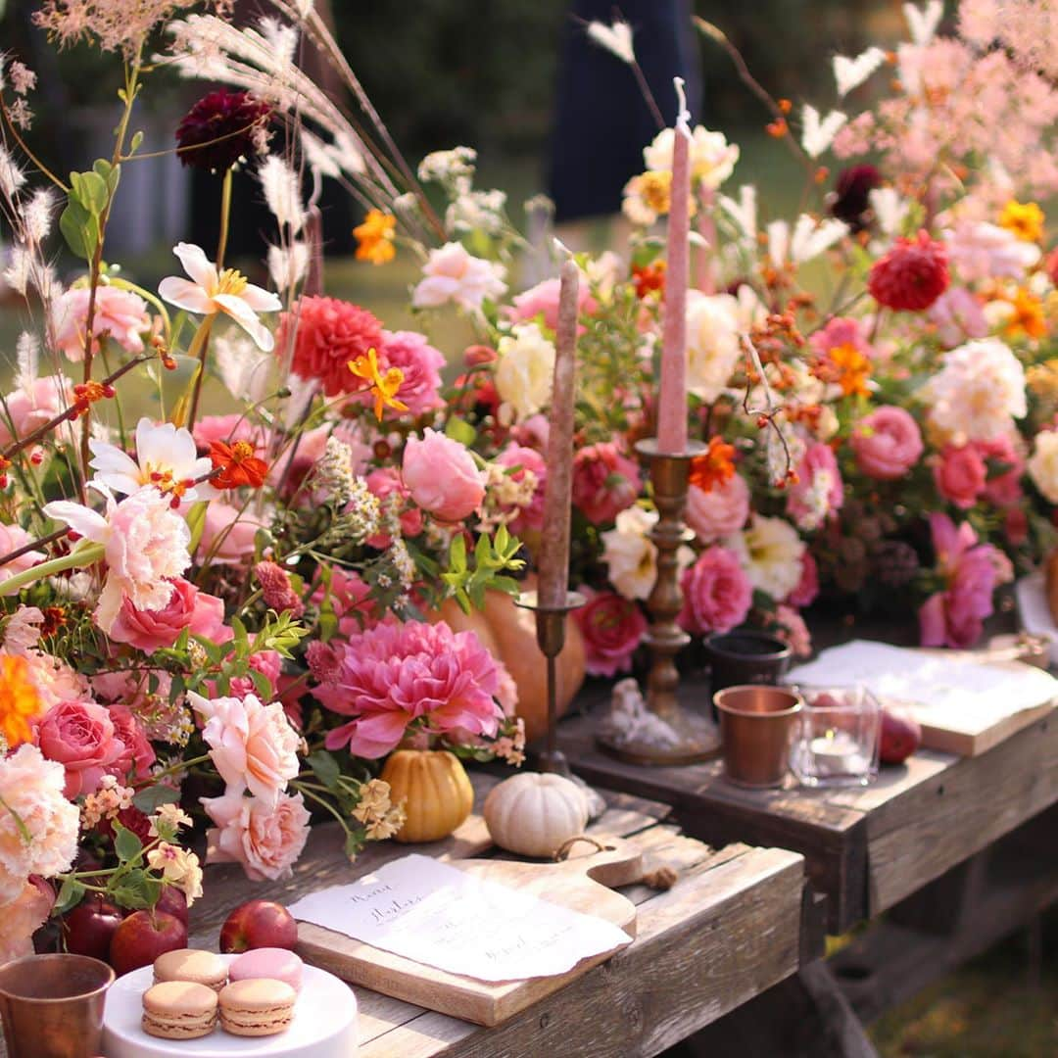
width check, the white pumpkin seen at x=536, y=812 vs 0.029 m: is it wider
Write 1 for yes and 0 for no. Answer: 1
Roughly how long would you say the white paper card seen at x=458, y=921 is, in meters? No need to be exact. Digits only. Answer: 0.2
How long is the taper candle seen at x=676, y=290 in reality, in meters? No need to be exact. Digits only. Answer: 0.3
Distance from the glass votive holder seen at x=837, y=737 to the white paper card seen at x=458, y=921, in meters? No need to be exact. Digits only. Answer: 0.4
